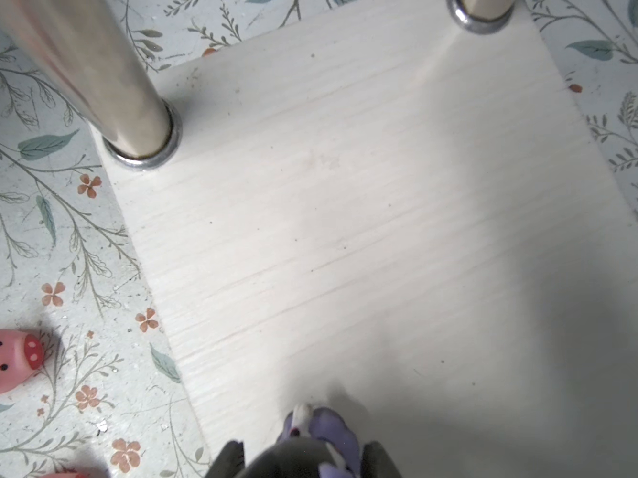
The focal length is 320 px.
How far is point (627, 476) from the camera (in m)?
0.124
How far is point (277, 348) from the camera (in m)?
0.123
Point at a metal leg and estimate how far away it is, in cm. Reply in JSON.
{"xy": [64, 31], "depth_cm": 7.6}
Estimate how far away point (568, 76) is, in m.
0.218
